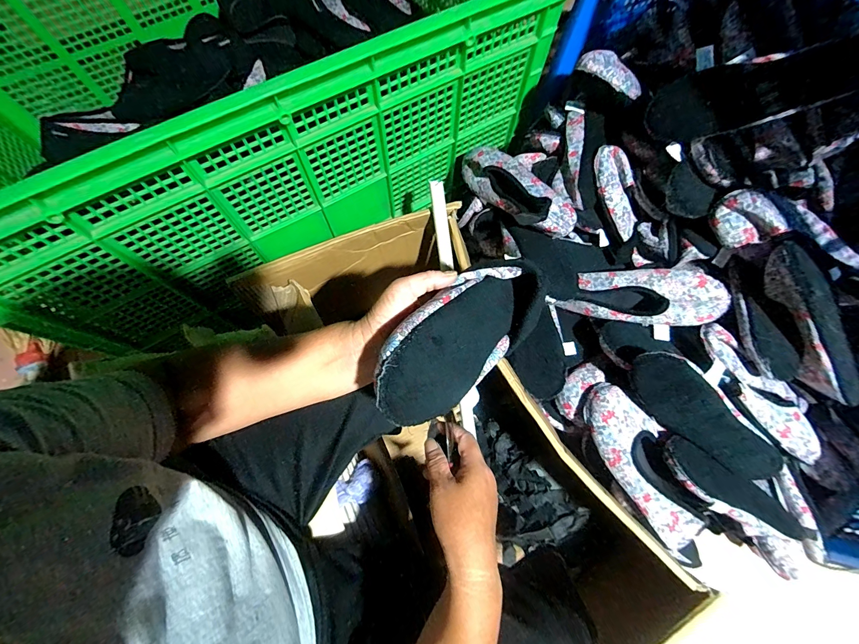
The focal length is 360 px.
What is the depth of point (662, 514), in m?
0.540
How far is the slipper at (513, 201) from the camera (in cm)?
67.3
